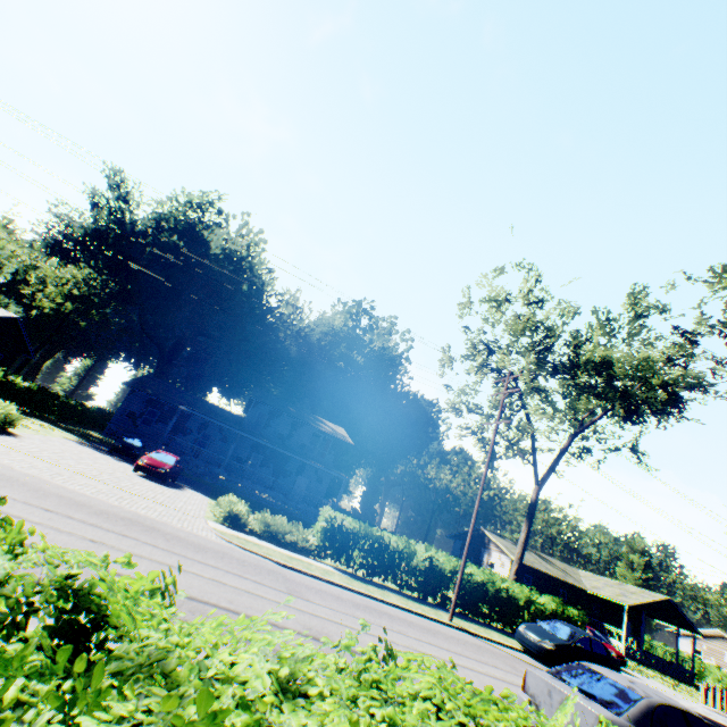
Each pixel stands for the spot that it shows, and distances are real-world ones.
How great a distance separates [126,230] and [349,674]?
62.7m

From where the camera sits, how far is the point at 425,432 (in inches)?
2499

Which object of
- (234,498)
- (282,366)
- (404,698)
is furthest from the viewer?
(282,366)

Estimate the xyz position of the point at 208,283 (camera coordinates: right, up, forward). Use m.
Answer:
(-20.45, 10.56, 47.94)

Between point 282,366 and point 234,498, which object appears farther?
point 282,366

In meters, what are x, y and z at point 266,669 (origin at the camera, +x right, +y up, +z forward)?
(-0.39, -1.22, 1.45)

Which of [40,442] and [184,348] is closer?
[40,442]

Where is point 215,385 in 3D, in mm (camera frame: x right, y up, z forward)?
(-22888, -3420, 56125)

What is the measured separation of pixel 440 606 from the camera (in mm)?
17984

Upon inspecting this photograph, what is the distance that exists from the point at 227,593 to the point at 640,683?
8314 millimetres

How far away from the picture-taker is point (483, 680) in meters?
9.21

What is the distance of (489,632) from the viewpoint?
640 inches

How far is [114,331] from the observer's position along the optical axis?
71875 millimetres

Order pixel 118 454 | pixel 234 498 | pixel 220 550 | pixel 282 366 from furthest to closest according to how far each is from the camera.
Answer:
pixel 282 366 > pixel 118 454 > pixel 234 498 > pixel 220 550

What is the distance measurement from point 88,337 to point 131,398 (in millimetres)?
46620

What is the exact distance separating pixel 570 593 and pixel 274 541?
3936cm

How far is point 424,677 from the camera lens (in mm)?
1965

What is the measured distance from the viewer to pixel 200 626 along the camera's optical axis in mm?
1604

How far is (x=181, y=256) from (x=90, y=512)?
42.1 m

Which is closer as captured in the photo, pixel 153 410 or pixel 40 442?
pixel 40 442

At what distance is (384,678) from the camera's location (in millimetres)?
1891

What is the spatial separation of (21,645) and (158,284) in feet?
163

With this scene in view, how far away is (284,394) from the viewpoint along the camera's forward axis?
65.8 metres
